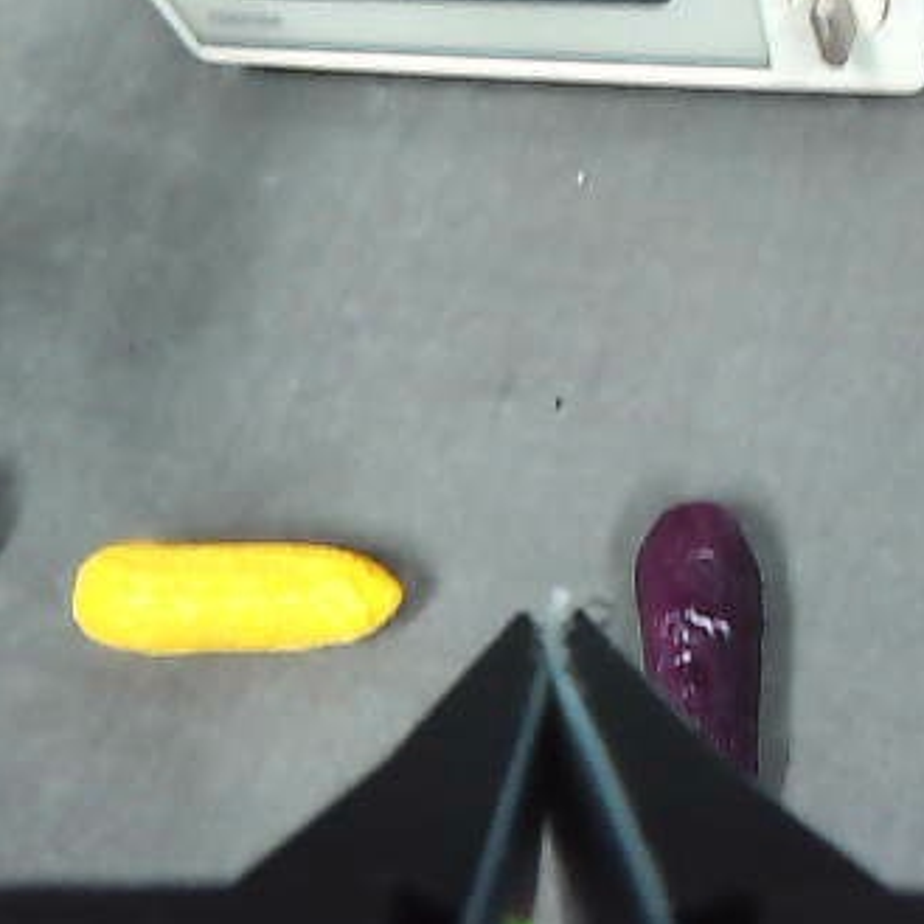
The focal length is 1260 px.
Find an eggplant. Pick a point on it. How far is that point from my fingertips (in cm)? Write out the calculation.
Where the fingertips would meet: at (555, 642), depth ≈ 13.4 cm
Eggplant: at (703, 610), depth ≈ 42.3 cm
Ahead = object depth - fingertip depth = 42.3 - 13.4 = 28.9 cm
Right of the fingertips ≈ 4.9 cm
Down from the fingertips ≈ 4.5 cm
Distance = √(ahead² + right² + down²) = √(28.9² + 4.9² + 4.5²) = 29.7 cm
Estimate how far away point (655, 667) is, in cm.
42.7
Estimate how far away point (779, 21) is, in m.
0.495
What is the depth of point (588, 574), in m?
0.484
